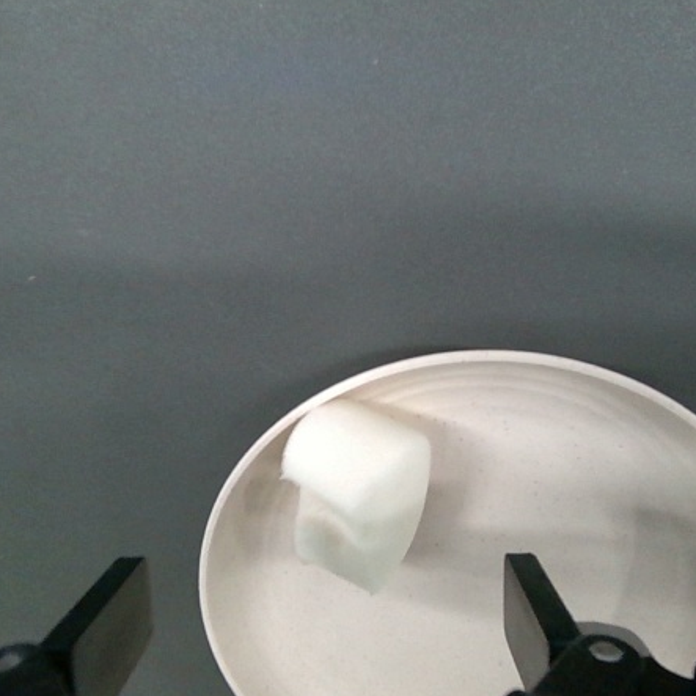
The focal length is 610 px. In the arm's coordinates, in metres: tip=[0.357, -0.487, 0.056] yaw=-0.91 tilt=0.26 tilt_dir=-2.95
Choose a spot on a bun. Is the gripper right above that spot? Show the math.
Bun: at (354, 492)
Going straight down, the gripper lands at: (346, 532)
Gap right in the picture ≈ 0.003 m
Gap up in the picture ≈ 0.014 m
Picture right, in the arm's axes = (cos(yaw), sin(yaw)) = (cos(-0.91), sin(-0.91)) = (0.614, -0.790)
Picture up, in the arm's axes = (-sin(yaw), cos(yaw)) = (0.790, 0.614)
Move = gap right × picture right + gap up × picture up = 0.003 × (0.614, -0.790) + 0.014 × (0.790, 0.614) = (0.013, 0.006) m
Target = tip + move = (0.357, -0.487) + (0.013, 0.006) = (0.370, -0.481) m
Length of the move = √(0.013² + 0.006²) = 0.014 m
Lined up (within 0.02 m)? 0.014 < 0.02, so yes
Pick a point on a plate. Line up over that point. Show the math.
Plate: at (677, 468)
Going straight down, the gripper lands at: (346, 532)
Gap right in the picture ≈ 0.107 m
Gap up in the picture ≈ 0.014 m
Picture right, in the arm's axes = (cos(yaw), sin(yaw)) = (cos(-0.91), sin(-0.91)) = (0.614, -0.790)
Picture up, in the arm's axes = (-sin(yaw), cos(yaw)) = (0.790, 0.614)
Move = gap right × picture right + gap up × picture up = 0.107 × (0.614, -0.790) + 0.014 × (0.790, 0.614) = (0.077, -0.076) m
Target = tip + move = (0.357, -0.487) + (0.077, -0.076) = (0.434, -0.563) m
Length of the move = √(0.077² + (-0.076)²) = 0.108 m
Lined up to begin with (within 0.02 m)? 0.108 ≥ 0.02, so no
